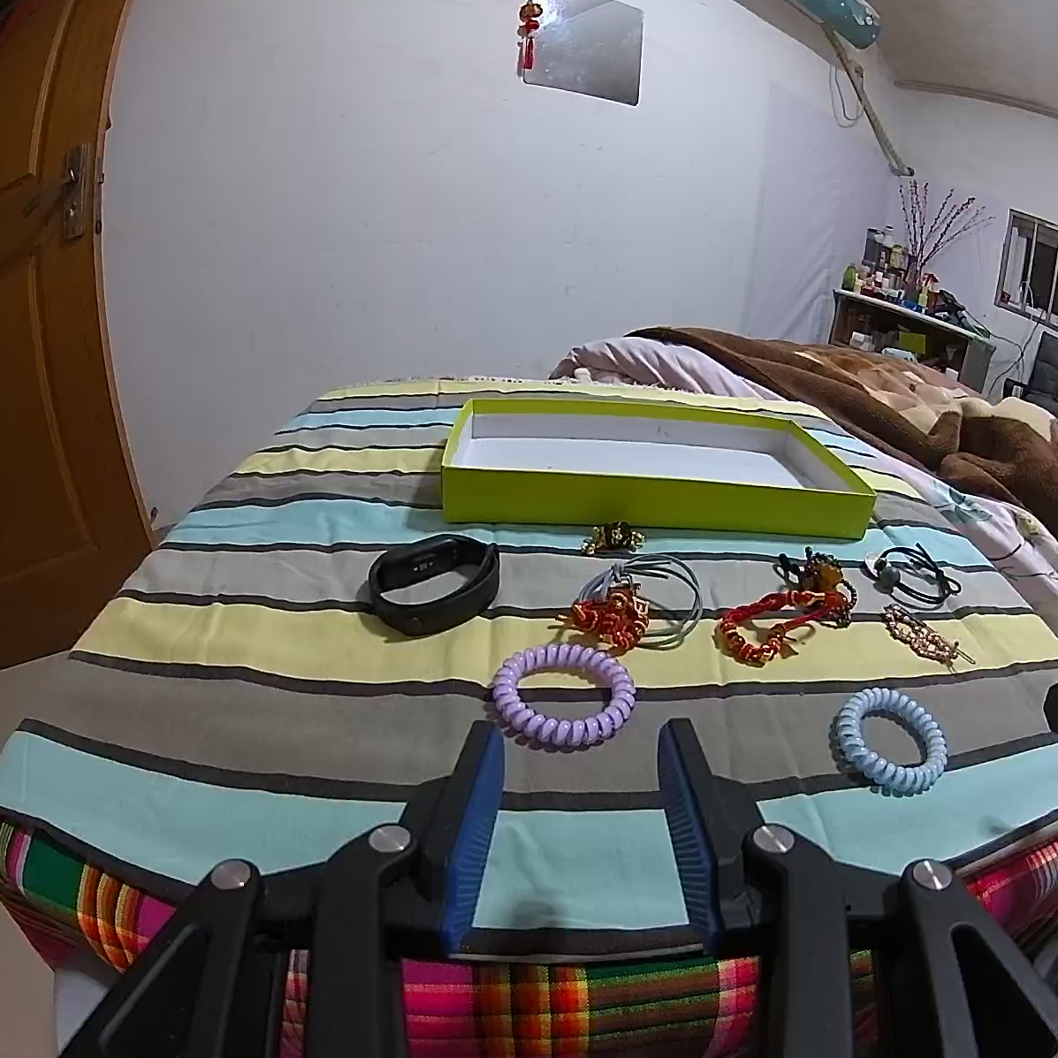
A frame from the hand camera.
Prompt: Tell me how wide the black wristband at (401, 567) is.
1) 4.1 inches
2) 2.5 inches
Response: 2) 2.5 inches

Prompt: Estimate how far from the lens the shallow lime-green cardboard box is.
1) 11.8 inches
2) 18.7 inches
3) 29.7 inches
Response: 1) 11.8 inches

Prompt: Is it the striped cloth at (234, 706) or the black wristband at (401, 567) that's closer to the camera?
1) the black wristband
2) the striped cloth
Response: 2) the striped cloth

Prompt: The shallow lime-green cardboard box at (549, 487) and the striped cloth at (234, 706): distance?
1) 34.9 inches
2) 3.7 inches
3) 7.8 inches
4) 16.5 inches
Response: 3) 7.8 inches

